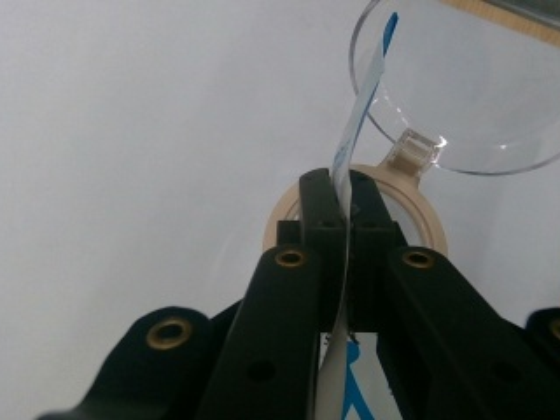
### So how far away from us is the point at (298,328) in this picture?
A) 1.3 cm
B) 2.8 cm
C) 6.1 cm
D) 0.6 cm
C

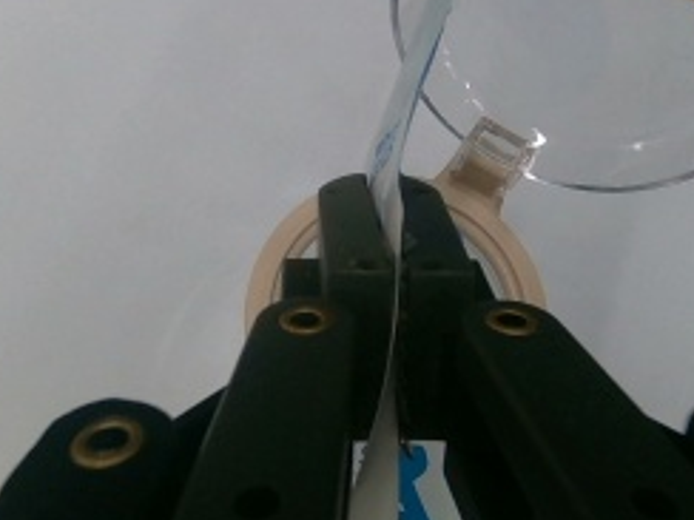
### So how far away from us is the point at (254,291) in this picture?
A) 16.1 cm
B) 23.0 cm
A

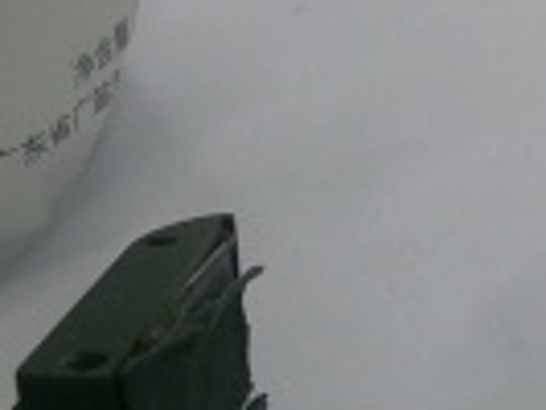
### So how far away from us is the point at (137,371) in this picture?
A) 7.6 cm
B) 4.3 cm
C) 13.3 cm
A

